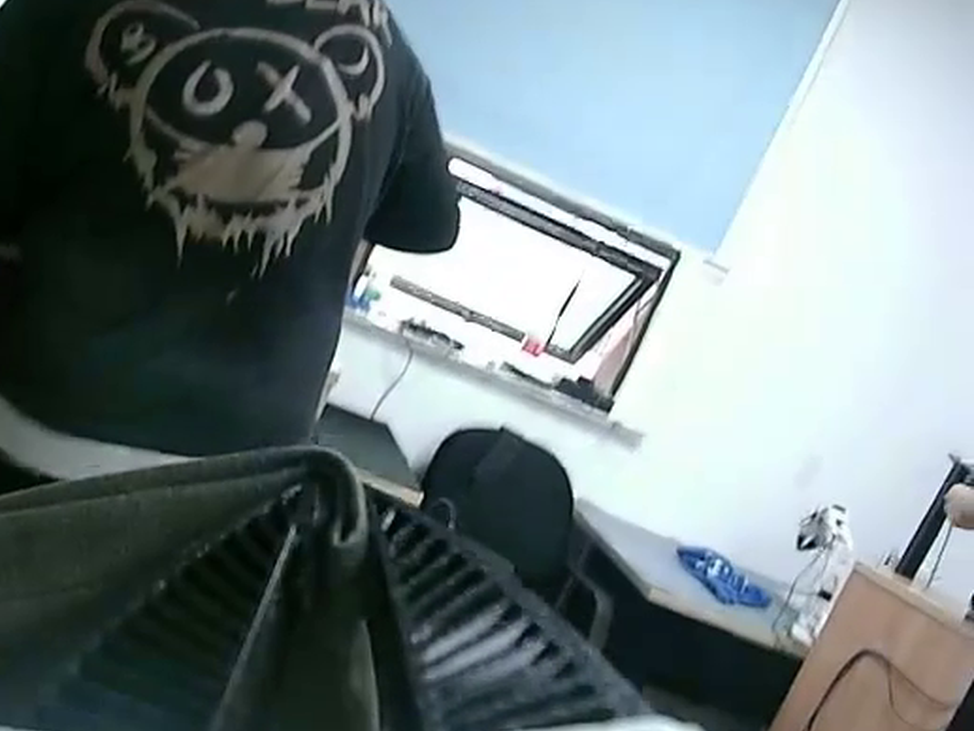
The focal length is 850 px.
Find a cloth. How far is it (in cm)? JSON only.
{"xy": [707, 566], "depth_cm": 214.4}
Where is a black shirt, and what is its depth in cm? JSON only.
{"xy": [193, 108], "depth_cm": 74.4}
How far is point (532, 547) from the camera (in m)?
2.091
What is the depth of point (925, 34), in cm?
223.6
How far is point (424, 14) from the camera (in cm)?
212.1
